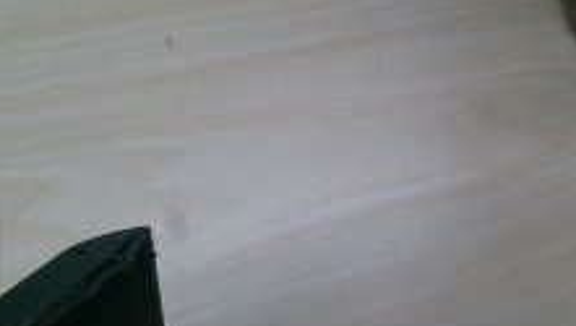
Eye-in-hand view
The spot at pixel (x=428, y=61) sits 188 mm from the camera.
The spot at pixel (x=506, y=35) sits 192 mm from the camera.
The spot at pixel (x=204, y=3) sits 212 mm from the camera.
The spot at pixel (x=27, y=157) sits 183 mm from the camera.
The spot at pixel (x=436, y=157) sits 168 mm from the camera.
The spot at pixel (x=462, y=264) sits 149 mm from the camera.
